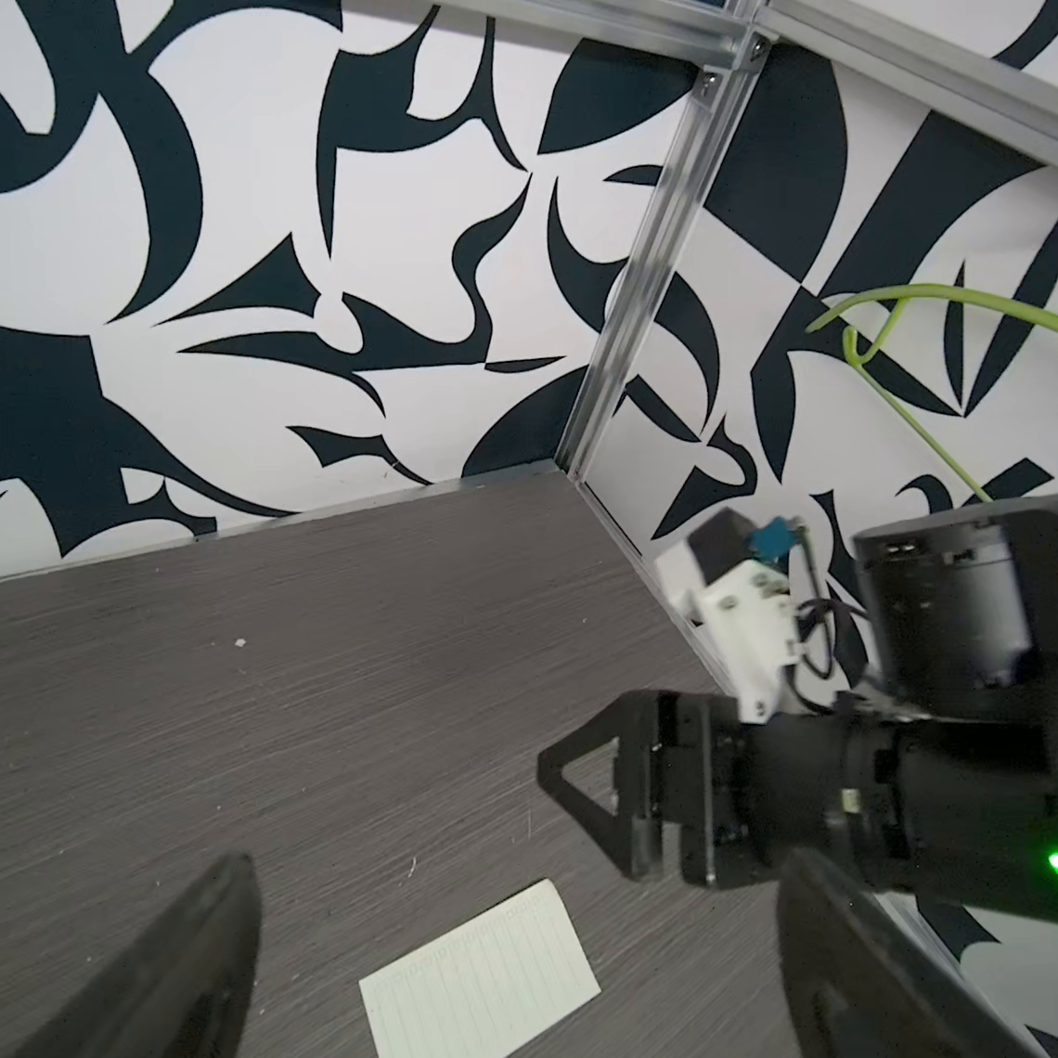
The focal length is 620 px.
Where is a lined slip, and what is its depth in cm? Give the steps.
Location: (499, 980)
Edges: (378, 1053), (579, 943)
Size in pixels = sqrt((579 - 378)**2 + (1053 - 943)**2) = 229 px
True size ~ 14.0 cm
Depth = focal length * true size / size in pixels = 620 * 14.0 / 229 = 37.9 cm
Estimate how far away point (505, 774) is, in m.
0.49
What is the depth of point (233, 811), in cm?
42.1
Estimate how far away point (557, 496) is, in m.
0.73
